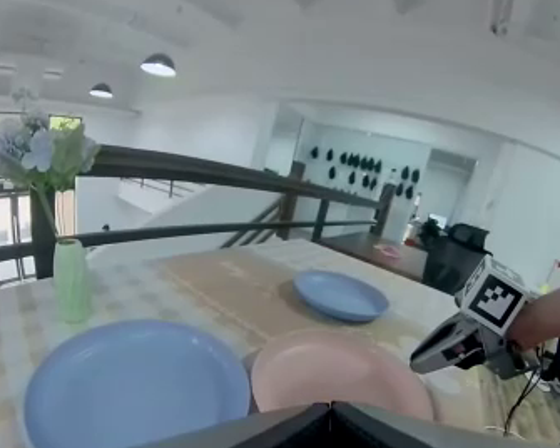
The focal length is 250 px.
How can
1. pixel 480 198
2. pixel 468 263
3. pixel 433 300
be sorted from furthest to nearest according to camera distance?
pixel 480 198
pixel 468 263
pixel 433 300

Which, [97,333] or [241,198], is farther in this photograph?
[241,198]

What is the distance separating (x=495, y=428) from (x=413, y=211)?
375.5 centimetres

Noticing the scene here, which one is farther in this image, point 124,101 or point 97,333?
point 124,101

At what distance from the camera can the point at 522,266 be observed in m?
1.982

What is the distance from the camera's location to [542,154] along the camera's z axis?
6.188 ft

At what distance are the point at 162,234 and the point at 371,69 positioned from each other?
324.7cm

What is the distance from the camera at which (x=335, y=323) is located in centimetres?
50.3

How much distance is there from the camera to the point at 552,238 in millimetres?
1795

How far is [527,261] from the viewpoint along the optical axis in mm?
1950

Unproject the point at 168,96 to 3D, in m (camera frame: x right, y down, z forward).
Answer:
(-2.305, -2.626, 5.034)

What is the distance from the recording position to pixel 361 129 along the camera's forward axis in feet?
15.163

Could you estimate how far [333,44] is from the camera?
316.3 centimetres

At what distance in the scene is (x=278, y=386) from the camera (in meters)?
0.305

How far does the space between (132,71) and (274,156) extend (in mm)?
3677

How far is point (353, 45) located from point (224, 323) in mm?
3753

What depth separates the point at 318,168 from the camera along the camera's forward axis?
5.335m

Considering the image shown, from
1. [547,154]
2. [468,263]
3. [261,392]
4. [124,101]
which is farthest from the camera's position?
[124,101]

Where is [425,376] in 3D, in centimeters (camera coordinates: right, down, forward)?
(25.7, 27.2, 35.3)

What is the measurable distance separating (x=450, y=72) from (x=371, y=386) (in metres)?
3.394

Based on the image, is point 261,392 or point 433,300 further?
point 433,300

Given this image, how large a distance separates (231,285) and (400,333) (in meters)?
0.419

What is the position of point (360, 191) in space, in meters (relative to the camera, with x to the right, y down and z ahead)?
(1.537, -0.671, 4.830)
